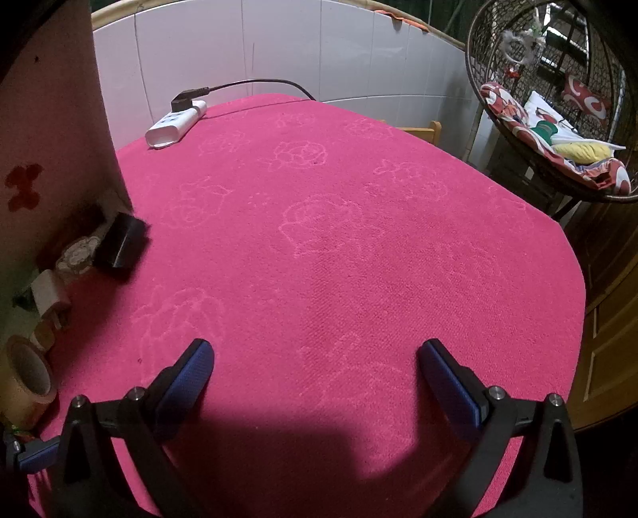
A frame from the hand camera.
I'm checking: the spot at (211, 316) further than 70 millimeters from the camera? yes
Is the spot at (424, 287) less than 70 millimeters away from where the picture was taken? no
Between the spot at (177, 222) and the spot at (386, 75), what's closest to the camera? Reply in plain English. The spot at (177, 222) sits closer.
